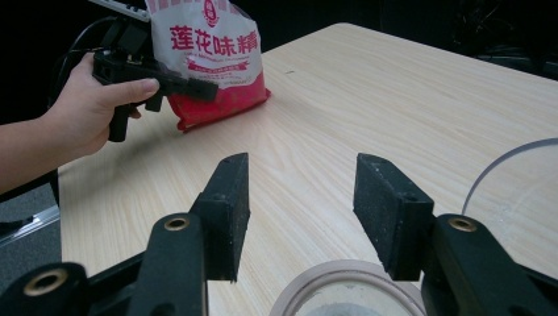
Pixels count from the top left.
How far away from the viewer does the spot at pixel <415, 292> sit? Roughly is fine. 127 mm
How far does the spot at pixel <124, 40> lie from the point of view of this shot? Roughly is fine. 301 mm
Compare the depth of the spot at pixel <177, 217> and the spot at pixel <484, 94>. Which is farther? The spot at pixel <484, 94>
